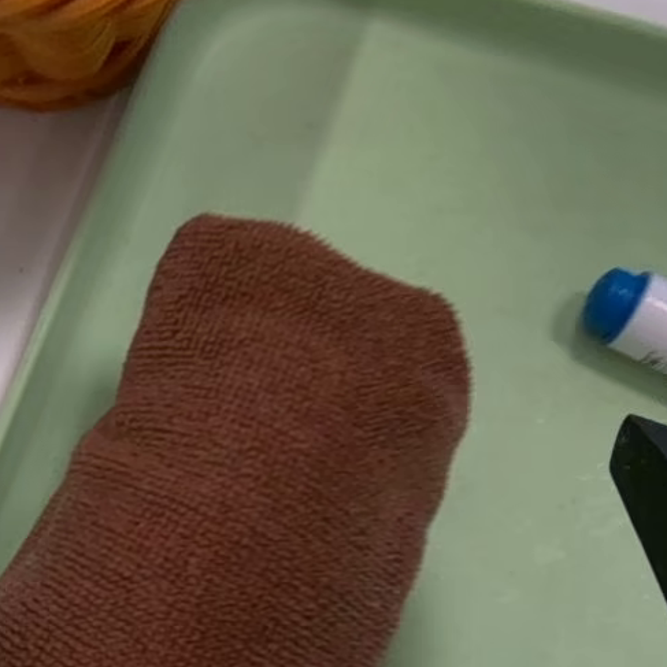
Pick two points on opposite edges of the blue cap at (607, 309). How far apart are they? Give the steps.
Real span ≈ 1.4 cm
Edge pixels: (593, 335), (630, 271)
Apparent span = √((630 − 593)² + (335 − 271)²) = 74 px
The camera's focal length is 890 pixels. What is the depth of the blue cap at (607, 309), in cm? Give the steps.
Distance from the camera = focal length × real span / apparent span = 890 × 1.4 / 74 = 16.8 cm
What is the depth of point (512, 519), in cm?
18.3
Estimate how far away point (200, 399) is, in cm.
12.8
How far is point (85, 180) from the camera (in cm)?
20.5
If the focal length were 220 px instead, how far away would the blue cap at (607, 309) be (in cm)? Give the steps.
Distance from the camera = focal length × real span / apparent span = 220 × 1.4 / 74 = 4.2 cm
